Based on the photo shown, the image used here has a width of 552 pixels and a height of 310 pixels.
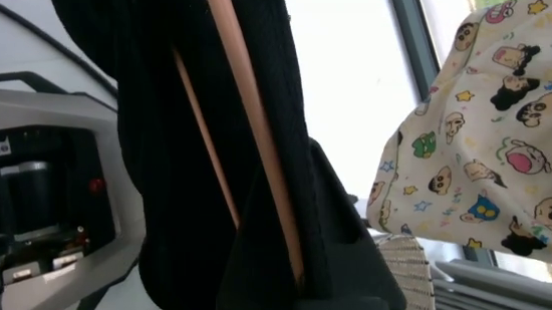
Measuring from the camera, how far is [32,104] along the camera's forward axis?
2.349ft

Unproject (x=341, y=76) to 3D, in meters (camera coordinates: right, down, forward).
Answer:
(0.240, -0.290, 1.194)

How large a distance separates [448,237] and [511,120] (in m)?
0.176

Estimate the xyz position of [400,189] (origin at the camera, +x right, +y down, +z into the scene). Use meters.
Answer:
(0.217, 0.059, 0.574)

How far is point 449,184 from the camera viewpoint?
1.694ft

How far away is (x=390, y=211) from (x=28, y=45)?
1.024 meters

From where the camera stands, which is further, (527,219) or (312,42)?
(312,42)

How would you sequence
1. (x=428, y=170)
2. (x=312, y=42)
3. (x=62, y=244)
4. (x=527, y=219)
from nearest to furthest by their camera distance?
1. (x=527, y=219)
2. (x=428, y=170)
3. (x=62, y=244)
4. (x=312, y=42)

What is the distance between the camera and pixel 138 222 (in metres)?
0.774

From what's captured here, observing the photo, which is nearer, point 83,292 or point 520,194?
point 520,194

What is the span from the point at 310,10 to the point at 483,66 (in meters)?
0.808

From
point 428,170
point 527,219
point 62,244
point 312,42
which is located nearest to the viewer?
point 527,219

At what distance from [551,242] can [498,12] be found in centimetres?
40.1

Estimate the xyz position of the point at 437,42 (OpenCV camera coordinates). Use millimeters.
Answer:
(604, -424, 1226)

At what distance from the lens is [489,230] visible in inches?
16.20

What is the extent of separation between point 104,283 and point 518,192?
0.832 m

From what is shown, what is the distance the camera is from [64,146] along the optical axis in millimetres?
759

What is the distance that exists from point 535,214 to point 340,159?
79.3cm

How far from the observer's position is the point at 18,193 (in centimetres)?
73.0

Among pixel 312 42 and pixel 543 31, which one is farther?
pixel 312 42

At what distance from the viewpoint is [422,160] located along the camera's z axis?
0.583 metres

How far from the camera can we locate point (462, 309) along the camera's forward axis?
118.2 cm

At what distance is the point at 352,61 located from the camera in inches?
47.90
